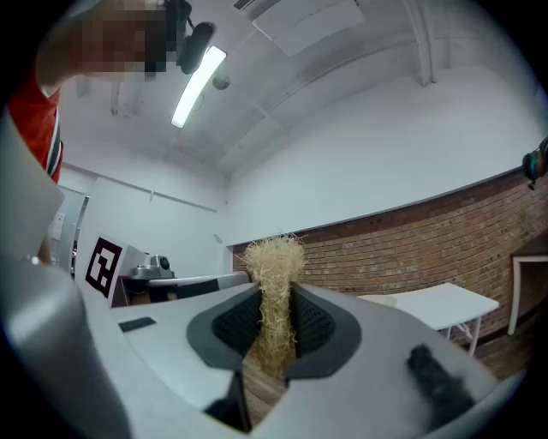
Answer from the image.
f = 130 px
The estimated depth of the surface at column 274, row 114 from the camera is 70.7 in.
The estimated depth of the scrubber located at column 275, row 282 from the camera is 3.7 in.
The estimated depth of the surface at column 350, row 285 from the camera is 42.6 in.
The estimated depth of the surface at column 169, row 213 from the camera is 74.4 in.
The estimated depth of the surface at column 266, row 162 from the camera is 86.8 in.
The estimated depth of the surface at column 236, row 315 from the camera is 2.5 in.
